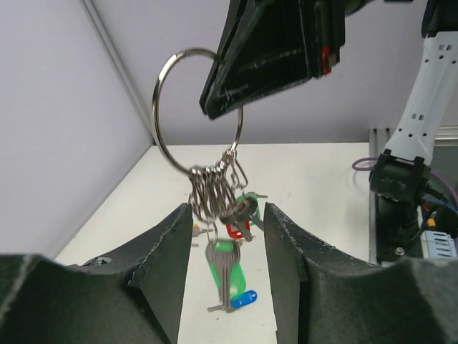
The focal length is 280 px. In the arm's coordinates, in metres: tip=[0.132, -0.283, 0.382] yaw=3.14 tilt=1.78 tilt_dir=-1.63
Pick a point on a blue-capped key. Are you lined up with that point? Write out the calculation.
Blue-capped key: at (248, 297)
Going straight down, the gripper lands: below the image
Error right in the image ≈ -0.063 m
Error up in the image ≈ 0.149 m
Image right, in the arm's axes = (cos(yaw), sin(yaw)) = (cos(3.14), sin(3.14)) = (-1.000, 0.002)
Image up, in the arm's axes = (-sin(yaw), cos(yaw)) = (-0.002, -1.000)
Move = error right × image right + error up × image up = -0.063 × (-1.000, 0.002) + 0.149 × (-0.002, -1.000) = (0.063, -0.149) m
Target = tip + move = (0.132, -0.283) + (0.063, -0.149) = (0.195, -0.432) m
Distance to move = √(0.063² + (-0.149)²) = 0.162 m
Lined up (within 0.02 m)? 0.162 ≥ 0.02, so no
